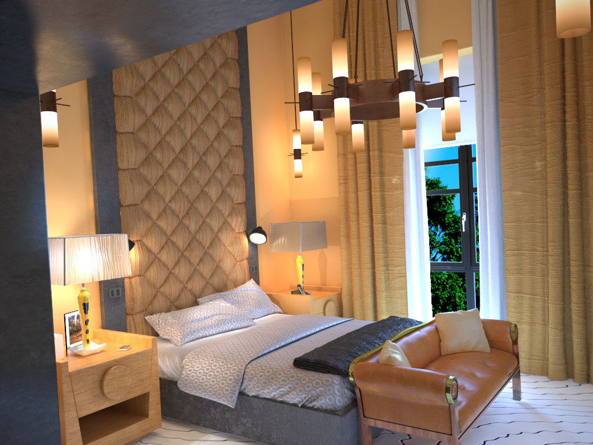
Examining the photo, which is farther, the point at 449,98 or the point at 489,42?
the point at 489,42

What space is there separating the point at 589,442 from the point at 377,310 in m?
2.36

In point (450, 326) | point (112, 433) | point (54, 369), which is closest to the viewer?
point (54, 369)

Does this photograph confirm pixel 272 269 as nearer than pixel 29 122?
No

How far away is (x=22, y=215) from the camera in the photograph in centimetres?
231

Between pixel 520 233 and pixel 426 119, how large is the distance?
156cm

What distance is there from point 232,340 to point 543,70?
3.40 meters

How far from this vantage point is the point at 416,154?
16.6 feet

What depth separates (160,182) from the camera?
14.5 feet

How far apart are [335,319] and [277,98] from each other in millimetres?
2795

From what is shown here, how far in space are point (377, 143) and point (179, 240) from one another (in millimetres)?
2192

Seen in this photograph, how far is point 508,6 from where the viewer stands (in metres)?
4.46

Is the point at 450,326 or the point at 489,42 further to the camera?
the point at 489,42

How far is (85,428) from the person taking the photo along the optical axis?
3.39 m

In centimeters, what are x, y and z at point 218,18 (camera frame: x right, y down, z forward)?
(-24, -66, 158)

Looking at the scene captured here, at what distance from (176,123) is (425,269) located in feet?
9.03

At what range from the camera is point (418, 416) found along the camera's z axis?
9.32 ft

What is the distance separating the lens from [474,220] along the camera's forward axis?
513 centimetres

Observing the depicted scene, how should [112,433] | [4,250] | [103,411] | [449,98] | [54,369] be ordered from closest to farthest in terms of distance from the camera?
[4,250]
[54,369]
[449,98]
[112,433]
[103,411]

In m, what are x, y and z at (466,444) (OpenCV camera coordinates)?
(1.07, 1.33, 3.24)

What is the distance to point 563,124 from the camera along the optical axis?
4250 mm

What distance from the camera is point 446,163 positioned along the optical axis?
207 inches

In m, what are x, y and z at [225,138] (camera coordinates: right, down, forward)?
(-0.70, -0.93, 5.08)
